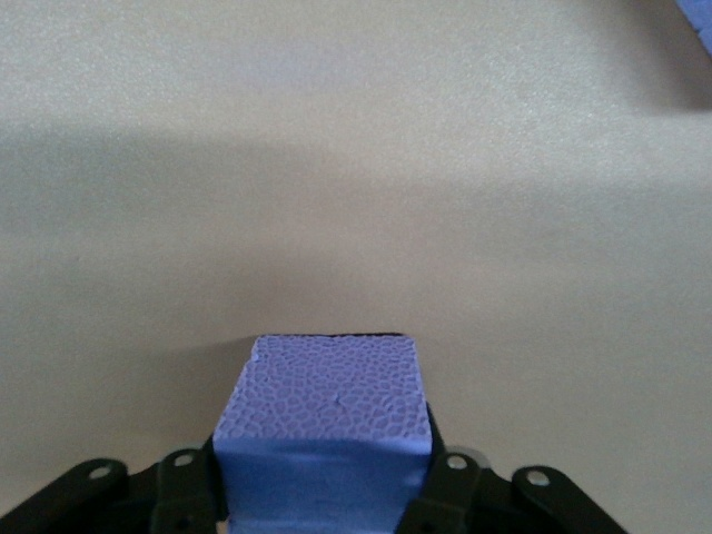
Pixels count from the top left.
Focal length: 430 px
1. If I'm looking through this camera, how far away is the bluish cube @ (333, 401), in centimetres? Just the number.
12.8
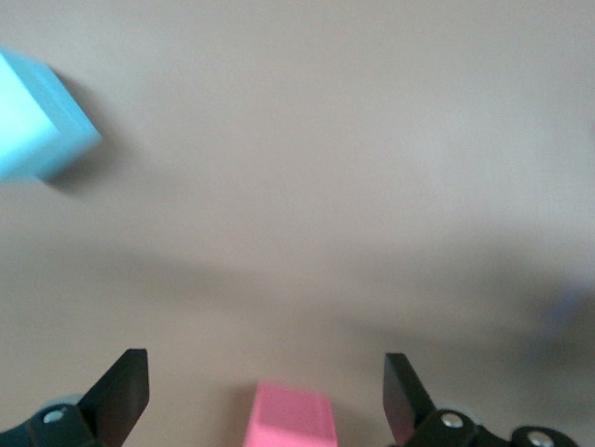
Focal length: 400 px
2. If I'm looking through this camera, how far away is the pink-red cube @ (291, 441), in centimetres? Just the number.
28.1
